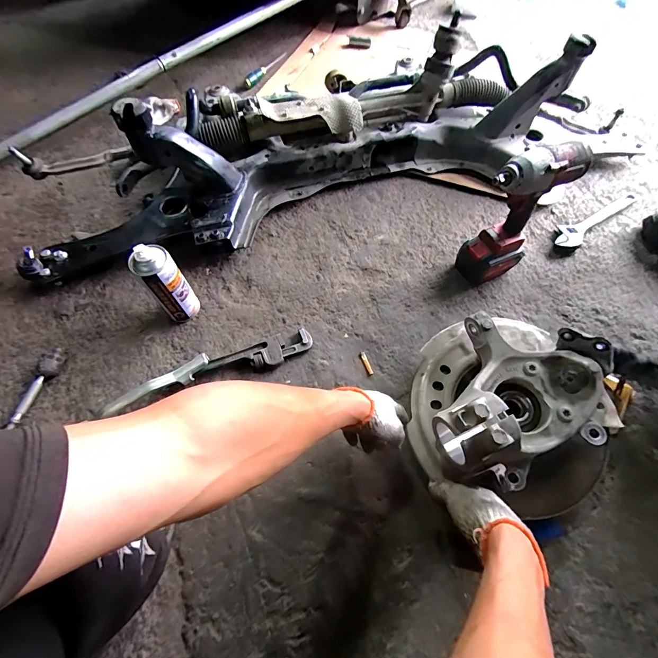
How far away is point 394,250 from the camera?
2.545 feet

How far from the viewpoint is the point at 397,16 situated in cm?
106.7

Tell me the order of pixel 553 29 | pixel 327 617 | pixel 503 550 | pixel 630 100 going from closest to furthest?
1. pixel 503 550
2. pixel 327 617
3. pixel 630 100
4. pixel 553 29

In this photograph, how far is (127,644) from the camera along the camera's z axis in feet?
1.540

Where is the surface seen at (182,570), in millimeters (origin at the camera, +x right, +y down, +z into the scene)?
(-212, 350, 503)

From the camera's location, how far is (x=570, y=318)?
694 millimetres

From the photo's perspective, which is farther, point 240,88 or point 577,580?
point 240,88

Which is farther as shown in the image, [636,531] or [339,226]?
[339,226]

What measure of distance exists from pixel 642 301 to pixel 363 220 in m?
0.604

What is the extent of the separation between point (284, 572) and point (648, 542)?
55.1 cm

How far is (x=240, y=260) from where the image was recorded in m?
0.762

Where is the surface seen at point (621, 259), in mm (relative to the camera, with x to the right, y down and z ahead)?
(641, -153, 760)

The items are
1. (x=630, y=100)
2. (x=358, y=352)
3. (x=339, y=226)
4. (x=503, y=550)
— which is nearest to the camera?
(x=503, y=550)

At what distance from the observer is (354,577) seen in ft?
1.686

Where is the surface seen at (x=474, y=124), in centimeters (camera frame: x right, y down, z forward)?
(34.6, -48.7, 82.5)

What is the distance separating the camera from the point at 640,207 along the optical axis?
0.820 meters

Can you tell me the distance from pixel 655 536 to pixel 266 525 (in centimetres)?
59.3

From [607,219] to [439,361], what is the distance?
592 millimetres

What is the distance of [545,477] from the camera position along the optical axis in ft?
1.700

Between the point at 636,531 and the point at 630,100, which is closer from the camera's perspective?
the point at 636,531

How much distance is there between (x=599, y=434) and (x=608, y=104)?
1.024 metres

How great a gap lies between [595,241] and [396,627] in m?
0.845

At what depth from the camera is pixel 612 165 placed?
88.8 centimetres
